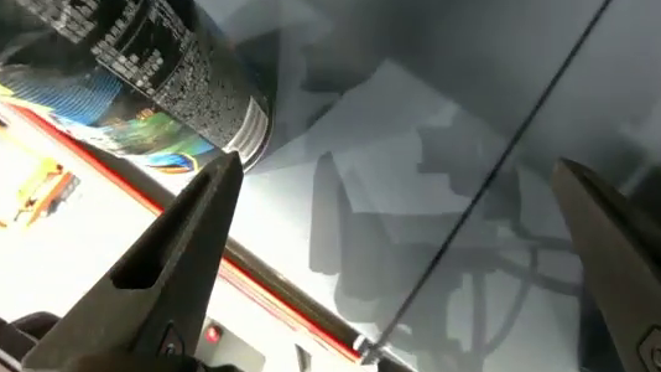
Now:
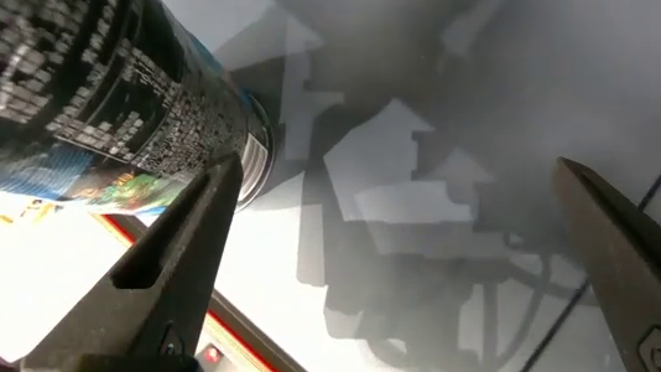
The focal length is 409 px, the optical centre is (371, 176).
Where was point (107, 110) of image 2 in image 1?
[136, 44]
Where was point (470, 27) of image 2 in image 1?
out of view
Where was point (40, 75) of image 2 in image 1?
[90, 3]
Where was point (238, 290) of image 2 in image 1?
[247, 245]
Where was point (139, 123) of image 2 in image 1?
[160, 61]
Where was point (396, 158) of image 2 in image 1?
[389, 119]
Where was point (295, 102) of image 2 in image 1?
[293, 71]
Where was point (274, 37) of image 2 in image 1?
[270, 12]
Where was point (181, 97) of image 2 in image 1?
[194, 45]
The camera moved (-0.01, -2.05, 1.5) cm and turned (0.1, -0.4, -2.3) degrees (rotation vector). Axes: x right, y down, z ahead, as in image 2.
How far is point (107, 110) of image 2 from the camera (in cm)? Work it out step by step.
Same point in image 1: (136, 44)
Lens distortion: small
Corrected for the turn = (136, 44) rotated by (-0.1, 0.4, 2.3) degrees = (145, 36)
Parallax in y = 36 - 110 = -74 px
Pixels from centre = 36 - 176 = -140 px
Depth = (focal length × move down - pixels from centre × move ahead) / parallax = (409 × (-2.05) - (-140) × 1.5) / (-74) = (-838.45 - (-210)) / (-74) = -628.45 / (-74) = 8.5 cm
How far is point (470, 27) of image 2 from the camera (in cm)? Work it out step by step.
Same point in image 1: out of view, so can't triangulate
Depth by eye ≈ 21.7 cm
